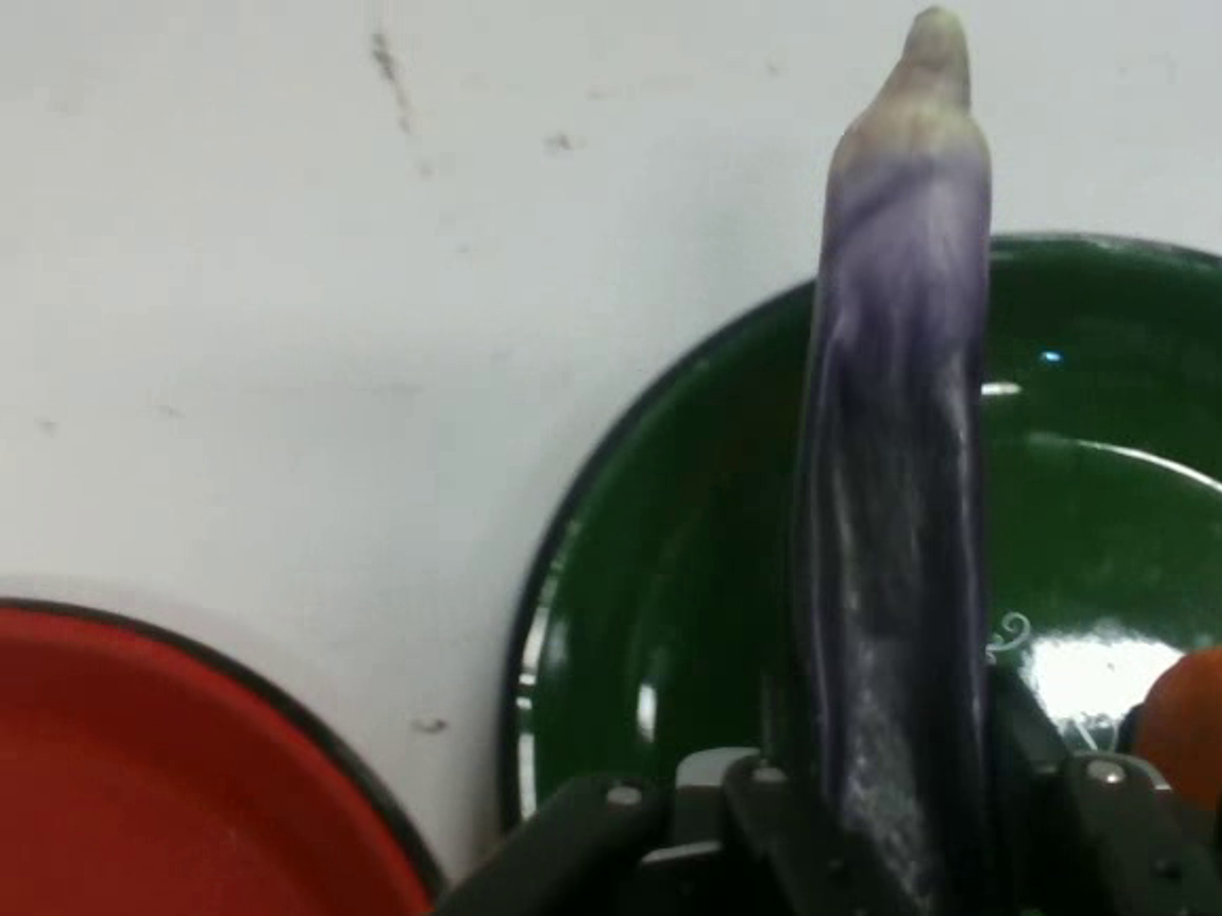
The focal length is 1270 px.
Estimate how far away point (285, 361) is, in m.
0.318
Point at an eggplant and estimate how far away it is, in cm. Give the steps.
Location: (898, 488)
Edge pixels: (805, 459), (978, 461)
Apparent span = sqrt((978 - 805)^2 + (461 - 459)^2) = 173 px
Real span ≈ 2.3 cm
Depth = focal length * real span / apparent span = 1270 * 2.3 / 173 = 16.9 cm
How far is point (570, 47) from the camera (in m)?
0.352
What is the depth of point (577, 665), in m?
0.258
